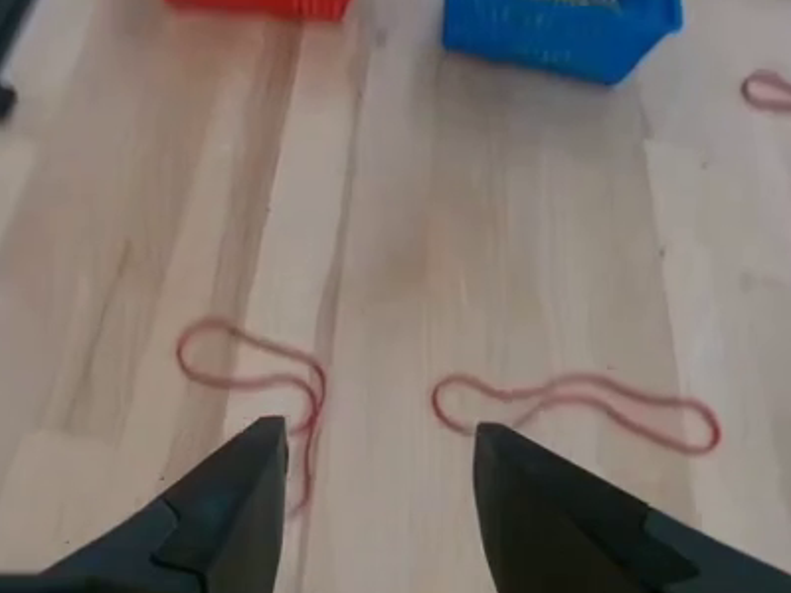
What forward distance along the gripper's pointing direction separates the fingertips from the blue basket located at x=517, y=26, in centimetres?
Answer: 35.9 cm.
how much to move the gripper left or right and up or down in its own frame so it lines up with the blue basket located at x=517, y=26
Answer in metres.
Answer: 0.111 m to the right, 0.097 m up.
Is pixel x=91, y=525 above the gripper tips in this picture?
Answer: No.
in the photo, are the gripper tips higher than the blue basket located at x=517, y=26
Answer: No.
